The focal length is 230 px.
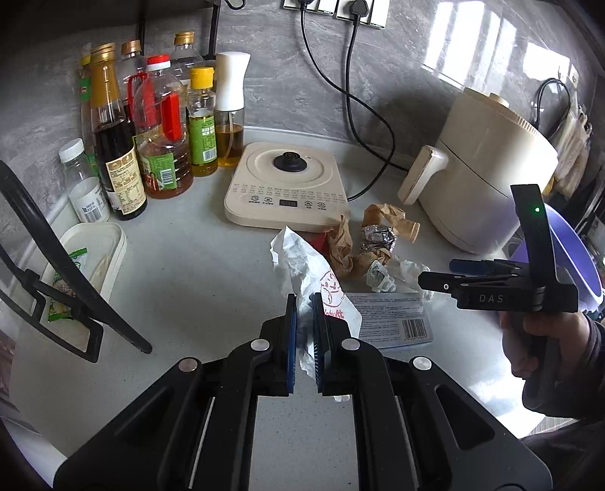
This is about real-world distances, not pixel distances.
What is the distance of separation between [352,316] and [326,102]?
1.269 feet

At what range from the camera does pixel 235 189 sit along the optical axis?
305mm

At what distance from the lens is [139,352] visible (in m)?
0.16

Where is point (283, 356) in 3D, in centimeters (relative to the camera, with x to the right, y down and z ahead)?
(-0.7, 4.0, 7.4)

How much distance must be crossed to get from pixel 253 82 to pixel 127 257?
35.7 cm

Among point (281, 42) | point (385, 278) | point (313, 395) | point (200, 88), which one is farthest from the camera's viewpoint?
point (281, 42)

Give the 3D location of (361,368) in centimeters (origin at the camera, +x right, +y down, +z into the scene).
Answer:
(1.9, 4.1, 6.5)

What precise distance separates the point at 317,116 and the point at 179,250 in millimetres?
342

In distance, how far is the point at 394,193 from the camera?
0.42 m

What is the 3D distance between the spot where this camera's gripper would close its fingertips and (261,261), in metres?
0.14

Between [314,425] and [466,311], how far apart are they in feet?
0.83

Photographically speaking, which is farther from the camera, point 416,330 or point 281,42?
point 281,42

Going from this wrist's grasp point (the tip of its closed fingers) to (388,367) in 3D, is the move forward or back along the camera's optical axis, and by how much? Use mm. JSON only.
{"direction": "back", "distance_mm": 61}

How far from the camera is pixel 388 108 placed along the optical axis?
380mm

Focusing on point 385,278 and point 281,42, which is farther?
point 281,42

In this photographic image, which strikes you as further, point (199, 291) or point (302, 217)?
point (302, 217)

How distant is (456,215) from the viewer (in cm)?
31.3

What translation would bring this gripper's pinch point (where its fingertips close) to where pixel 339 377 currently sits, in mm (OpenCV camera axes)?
(13, 11, -62)

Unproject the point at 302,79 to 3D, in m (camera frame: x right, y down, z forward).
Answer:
(0.001, -0.294, 0.346)

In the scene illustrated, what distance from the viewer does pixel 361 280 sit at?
26.9cm

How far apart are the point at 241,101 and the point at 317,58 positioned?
15.8cm

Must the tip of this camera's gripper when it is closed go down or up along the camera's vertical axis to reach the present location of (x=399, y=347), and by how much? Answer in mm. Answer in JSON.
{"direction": "down", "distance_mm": 69}

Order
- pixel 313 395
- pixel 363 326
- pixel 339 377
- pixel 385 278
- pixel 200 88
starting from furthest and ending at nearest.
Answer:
pixel 200 88
pixel 385 278
pixel 363 326
pixel 313 395
pixel 339 377

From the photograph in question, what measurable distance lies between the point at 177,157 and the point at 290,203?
17.7 cm

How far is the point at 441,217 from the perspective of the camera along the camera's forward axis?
343 mm

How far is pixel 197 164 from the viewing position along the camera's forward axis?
343 mm

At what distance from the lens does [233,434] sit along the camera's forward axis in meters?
0.04
